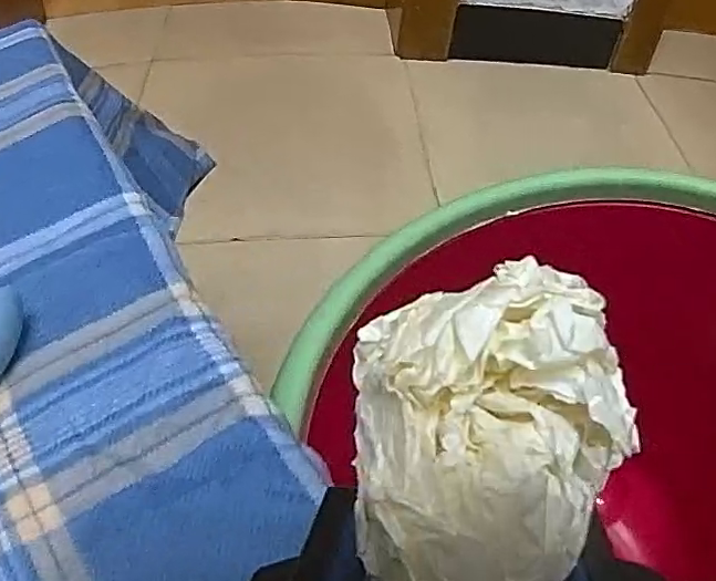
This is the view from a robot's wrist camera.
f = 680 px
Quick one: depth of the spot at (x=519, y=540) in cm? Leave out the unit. 9.1
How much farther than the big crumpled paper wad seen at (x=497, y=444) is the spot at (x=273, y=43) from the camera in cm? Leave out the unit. 121.6
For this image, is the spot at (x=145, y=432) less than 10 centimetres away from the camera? nope
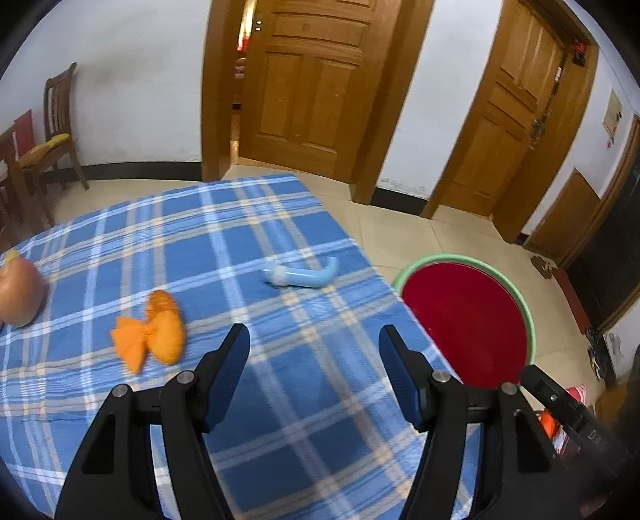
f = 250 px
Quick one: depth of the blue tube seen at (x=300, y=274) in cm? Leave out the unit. 21.7
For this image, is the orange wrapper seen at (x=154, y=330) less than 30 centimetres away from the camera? yep
